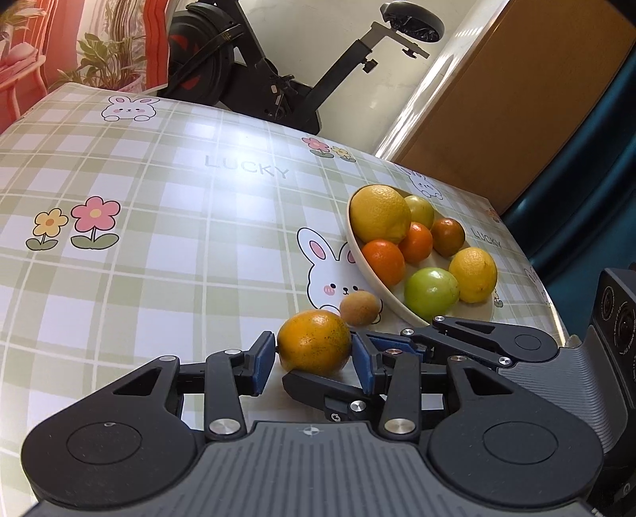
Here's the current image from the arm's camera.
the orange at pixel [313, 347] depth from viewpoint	134 mm
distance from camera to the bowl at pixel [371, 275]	218 mm
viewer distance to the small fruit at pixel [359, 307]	203 mm
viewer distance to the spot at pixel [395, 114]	1080 mm
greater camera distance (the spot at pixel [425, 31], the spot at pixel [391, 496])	the spot at pixel [425, 31]
